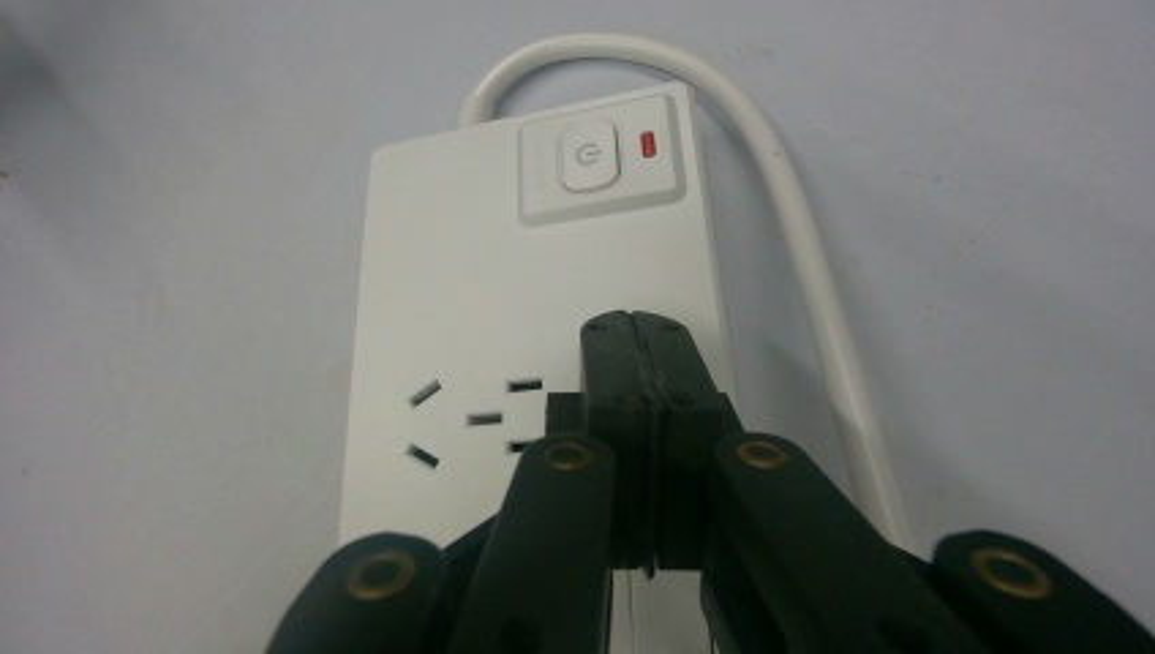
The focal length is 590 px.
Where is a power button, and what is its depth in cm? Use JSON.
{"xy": [592, 170], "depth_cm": 13.4}
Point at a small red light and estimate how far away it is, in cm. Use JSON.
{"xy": [646, 134], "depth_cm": 13.3}
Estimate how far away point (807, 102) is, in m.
0.154
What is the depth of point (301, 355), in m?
0.172
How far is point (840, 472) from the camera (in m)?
0.125
